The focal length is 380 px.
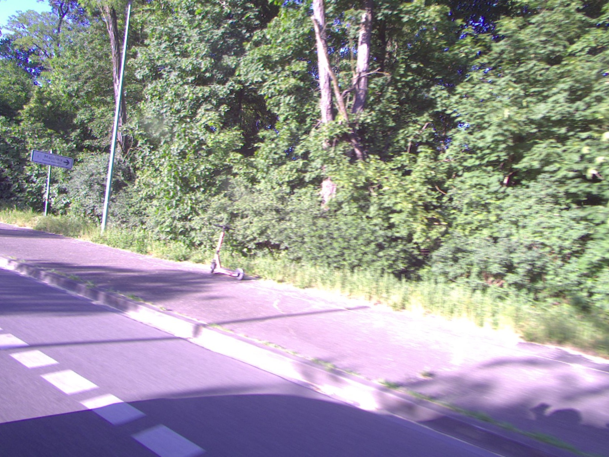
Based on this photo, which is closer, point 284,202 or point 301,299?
point 301,299

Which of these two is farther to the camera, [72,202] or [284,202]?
[72,202]

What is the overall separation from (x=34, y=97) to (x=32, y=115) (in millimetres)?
1370

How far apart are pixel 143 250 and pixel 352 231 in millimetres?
6652

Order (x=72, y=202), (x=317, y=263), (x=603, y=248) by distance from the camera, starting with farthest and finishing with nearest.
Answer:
(x=72, y=202), (x=317, y=263), (x=603, y=248)

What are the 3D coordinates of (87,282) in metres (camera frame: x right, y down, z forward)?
(-4.03, 0.98, 7.17)

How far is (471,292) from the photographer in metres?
7.62

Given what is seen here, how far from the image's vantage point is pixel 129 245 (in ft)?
40.5

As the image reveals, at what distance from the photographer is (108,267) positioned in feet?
29.8

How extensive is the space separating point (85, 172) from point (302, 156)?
947 centimetres

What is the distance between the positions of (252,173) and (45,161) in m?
10.5

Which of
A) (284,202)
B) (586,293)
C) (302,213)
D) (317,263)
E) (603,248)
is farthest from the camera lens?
(284,202)

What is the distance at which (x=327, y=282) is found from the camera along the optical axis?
331 inches

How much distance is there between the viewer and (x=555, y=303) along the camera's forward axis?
22.6ft

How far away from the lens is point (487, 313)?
6.41 m

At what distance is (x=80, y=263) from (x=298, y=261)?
5376 mm

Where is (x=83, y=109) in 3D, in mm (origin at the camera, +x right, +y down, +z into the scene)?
(-12789, -6608, 22576)

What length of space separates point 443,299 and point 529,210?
360 centimetres

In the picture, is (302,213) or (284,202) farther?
(284,202)

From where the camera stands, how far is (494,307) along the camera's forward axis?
266 inches

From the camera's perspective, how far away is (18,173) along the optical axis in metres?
19.8

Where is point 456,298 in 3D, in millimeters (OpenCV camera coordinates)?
(2863, 1255, 6890)

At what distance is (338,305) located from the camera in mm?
7275
